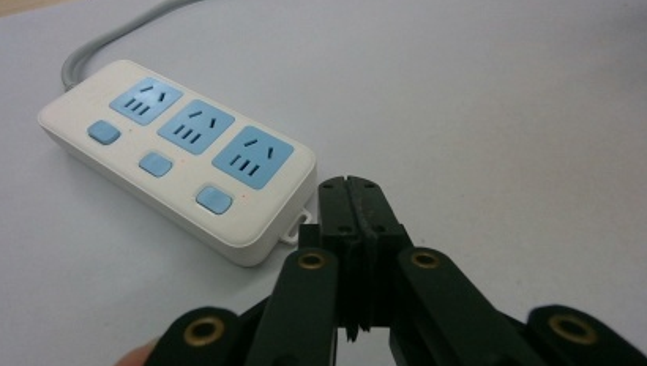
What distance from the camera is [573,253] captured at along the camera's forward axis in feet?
0.648

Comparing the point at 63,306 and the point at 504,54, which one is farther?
the point at 504,54

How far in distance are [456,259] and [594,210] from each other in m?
0.099

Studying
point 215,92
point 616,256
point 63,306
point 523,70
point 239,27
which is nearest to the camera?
point 63,306

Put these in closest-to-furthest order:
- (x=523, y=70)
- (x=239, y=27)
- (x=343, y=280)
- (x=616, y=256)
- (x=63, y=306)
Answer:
(x=343, y=280), (x=63, y=306), (x=616, y=256), (x=523, y=70), (x=239, y=27)

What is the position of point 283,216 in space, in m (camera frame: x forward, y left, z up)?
(0.182, 0.021, -0.018)

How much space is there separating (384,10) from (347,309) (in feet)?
1.069

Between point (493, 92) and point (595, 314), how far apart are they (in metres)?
0.169

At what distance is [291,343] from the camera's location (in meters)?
0.052

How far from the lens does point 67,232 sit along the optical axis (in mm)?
194

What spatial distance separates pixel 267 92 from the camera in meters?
0.264

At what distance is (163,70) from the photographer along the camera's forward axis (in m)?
0.275

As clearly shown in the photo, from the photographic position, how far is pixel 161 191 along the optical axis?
0.179 metres

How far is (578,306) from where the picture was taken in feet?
0.593

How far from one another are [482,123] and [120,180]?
243 millimetres

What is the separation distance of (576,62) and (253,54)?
28.0cm

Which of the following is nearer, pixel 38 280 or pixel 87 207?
pixel 38 280

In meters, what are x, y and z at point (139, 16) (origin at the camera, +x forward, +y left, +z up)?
(0.308, 0.168, 0.152)

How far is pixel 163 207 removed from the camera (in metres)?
0.183

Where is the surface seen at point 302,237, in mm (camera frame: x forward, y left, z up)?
(92, 6, -15)

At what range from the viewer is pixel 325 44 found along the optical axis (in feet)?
0.983

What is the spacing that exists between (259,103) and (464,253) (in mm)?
174

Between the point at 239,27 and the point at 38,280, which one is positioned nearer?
the point at 38,280
